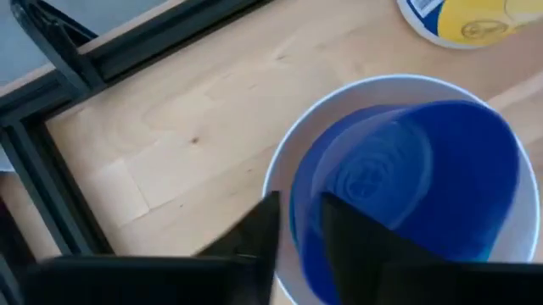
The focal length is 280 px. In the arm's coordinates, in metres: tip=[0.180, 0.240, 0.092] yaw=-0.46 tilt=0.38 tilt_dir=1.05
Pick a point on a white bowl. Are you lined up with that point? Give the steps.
White bowl: at (399, 89)
Going straight down, the gripper lands at: (284, 184)
Offset right in the picture ≈ 0.061 m
Offset up in the picture ≈ 0.057 m
Picture right, in the arm's axes = (cos(yaw), sin(yaw)) = (cos(-0.46), sin(-0.46)) = (0.896, -0.444)
Picture up, in the arm's axes = (-sin(yaw), cos(yaw)) = (0.444, 0.896)
Move = offset right × picture right + offset up × picture up = 0.061 × (0.896, -0.444) + 0.057 × (0.444, 0.896) = (0.080, 0.024) m
Target = tip + move = (0.180, 0.240) + (0.080, 0.024) = (0.260, 0.264) m
Distance to move = √(0.080² + 0.024²) = 0.084 m
Lined up (within 0.02 m)? 0.084 ≥ 0.02, so no
